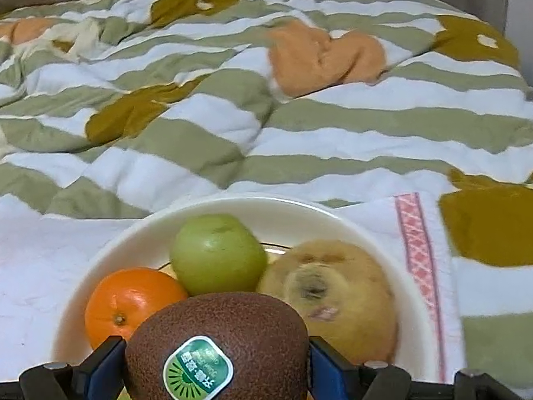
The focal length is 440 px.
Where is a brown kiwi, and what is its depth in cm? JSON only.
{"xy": [217, 368], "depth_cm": 11.1}
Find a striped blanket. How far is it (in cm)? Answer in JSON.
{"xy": [141, 96], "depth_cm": 70.6}
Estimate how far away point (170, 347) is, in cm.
11.7
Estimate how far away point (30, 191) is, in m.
0.635
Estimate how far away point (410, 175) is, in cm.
49.0
